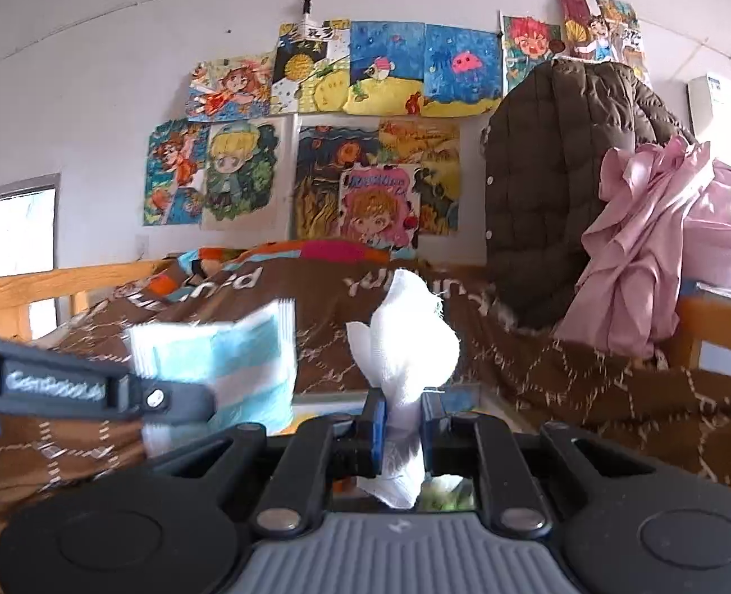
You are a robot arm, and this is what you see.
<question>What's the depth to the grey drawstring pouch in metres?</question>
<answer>Not in frame.</answer>
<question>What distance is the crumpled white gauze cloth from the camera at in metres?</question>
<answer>Roughly 0.137 m.</answer>
